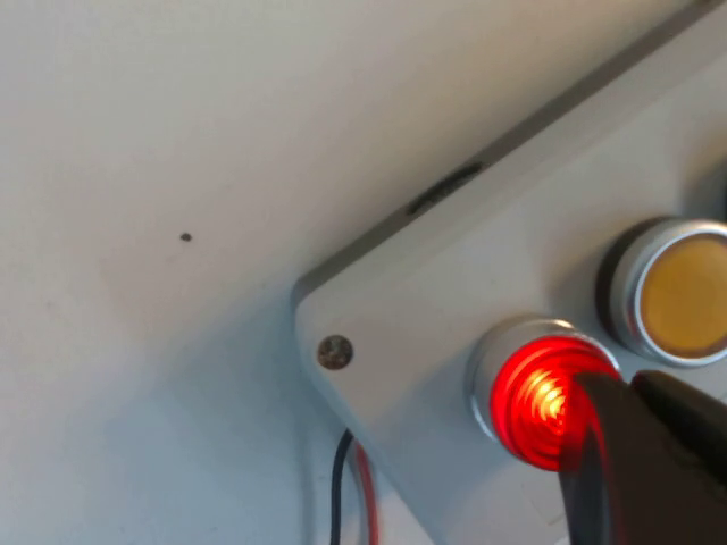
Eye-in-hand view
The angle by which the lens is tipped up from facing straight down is 10°.
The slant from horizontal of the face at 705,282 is 3°.
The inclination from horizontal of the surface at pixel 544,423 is 19°.
